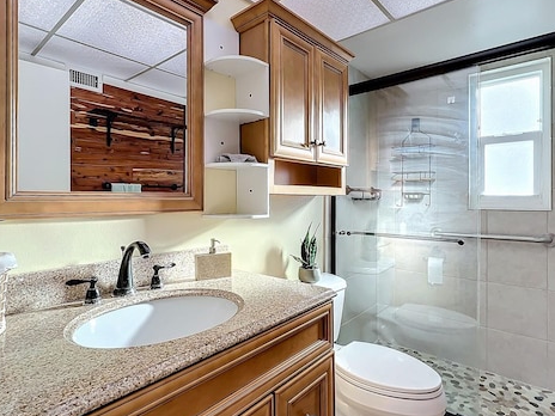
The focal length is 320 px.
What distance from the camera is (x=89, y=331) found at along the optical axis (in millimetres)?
872

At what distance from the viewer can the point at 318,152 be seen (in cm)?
158

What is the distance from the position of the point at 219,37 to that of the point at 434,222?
1740mm

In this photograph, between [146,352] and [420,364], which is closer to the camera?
[146,352]

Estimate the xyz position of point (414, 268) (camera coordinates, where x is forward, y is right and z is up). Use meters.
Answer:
(2.28, 0.95, -0.41)

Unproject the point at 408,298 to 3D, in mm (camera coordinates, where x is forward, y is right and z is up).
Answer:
(2305, 914, -626)

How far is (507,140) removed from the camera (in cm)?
215

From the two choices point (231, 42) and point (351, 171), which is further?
point (351, 171)

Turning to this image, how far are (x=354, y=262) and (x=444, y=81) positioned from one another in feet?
4.25

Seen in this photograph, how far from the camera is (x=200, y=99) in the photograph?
50.4 inches

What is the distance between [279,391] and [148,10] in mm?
1323

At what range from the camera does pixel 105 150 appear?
1.05 m

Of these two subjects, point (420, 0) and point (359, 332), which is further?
point (359, 332)

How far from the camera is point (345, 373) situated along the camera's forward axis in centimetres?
146

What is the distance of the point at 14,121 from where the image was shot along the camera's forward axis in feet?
2.83

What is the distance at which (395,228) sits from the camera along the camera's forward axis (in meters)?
2.31

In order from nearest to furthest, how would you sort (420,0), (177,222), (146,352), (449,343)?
(146,352)
(177,222)
(420,0)
(449,343)

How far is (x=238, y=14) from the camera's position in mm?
1400

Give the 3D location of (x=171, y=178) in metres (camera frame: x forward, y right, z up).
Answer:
(1.21, -0.40, 0.11)

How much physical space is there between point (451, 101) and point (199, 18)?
1568 millimetres

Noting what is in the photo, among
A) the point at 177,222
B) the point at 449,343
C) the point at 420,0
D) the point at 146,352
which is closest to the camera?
the point at 146,352

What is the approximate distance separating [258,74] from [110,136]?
0.66 m

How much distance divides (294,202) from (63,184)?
3.75 feet
